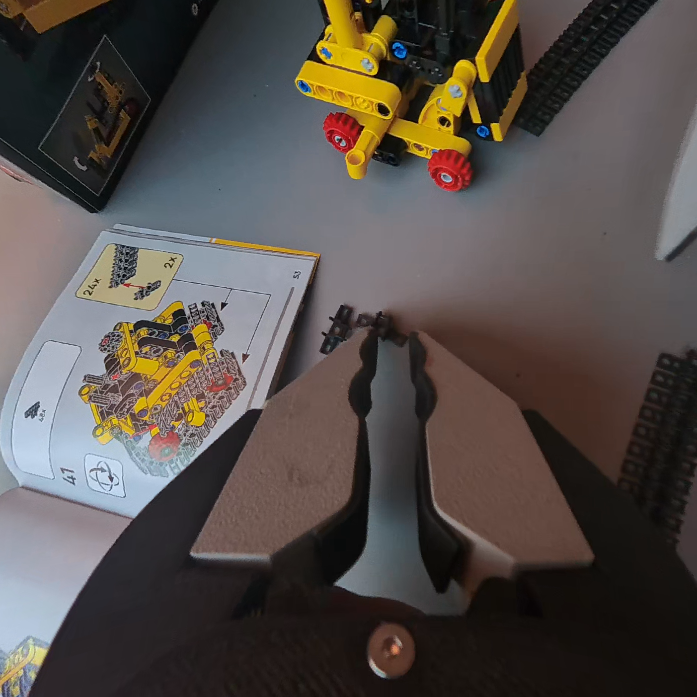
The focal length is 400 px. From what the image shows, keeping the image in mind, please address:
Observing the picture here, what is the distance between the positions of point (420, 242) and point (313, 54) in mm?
77

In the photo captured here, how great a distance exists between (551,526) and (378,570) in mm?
91

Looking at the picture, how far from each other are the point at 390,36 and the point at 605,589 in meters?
0.16

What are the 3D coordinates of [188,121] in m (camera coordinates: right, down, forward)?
(-0.074, -0.107, 0.207)

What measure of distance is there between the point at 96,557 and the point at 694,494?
20.9 centimetres

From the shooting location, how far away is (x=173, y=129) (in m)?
0.21

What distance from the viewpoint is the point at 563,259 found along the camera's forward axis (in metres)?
0.15

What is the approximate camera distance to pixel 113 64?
0.603 feet

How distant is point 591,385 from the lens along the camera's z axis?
0.13m

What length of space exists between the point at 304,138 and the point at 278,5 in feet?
0.26

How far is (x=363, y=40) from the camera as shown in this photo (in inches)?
5.48

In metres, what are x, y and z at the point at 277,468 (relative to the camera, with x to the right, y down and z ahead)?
(-0.014, 0.024, 0.081)

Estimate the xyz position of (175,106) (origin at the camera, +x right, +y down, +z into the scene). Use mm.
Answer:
(-81, -115, 211)

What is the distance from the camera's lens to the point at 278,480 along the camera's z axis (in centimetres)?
7.8

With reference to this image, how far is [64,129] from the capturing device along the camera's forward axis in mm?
175

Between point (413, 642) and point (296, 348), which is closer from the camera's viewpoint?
point (413, 642)

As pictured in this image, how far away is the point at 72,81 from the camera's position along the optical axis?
0.563ft

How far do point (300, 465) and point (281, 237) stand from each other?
123mm

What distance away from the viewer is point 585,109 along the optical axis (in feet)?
0.53
